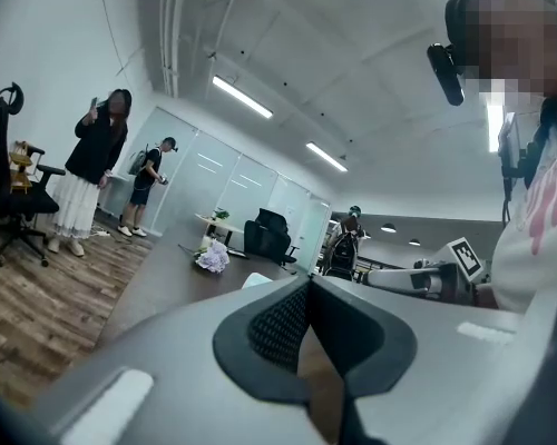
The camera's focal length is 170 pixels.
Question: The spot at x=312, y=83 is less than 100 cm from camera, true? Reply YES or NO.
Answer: NO

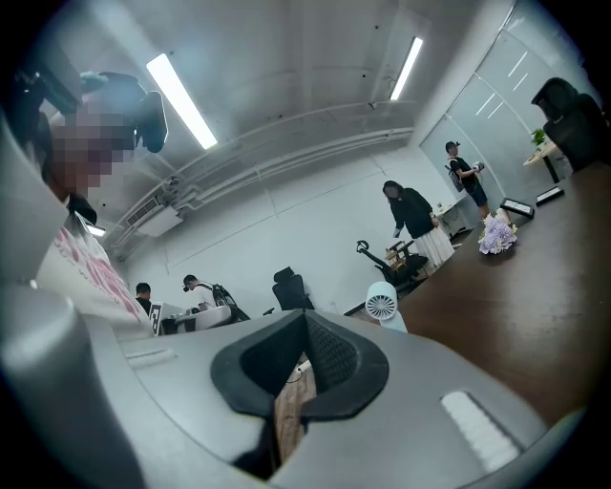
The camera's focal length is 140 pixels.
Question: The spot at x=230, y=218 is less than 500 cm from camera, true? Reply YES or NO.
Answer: YES

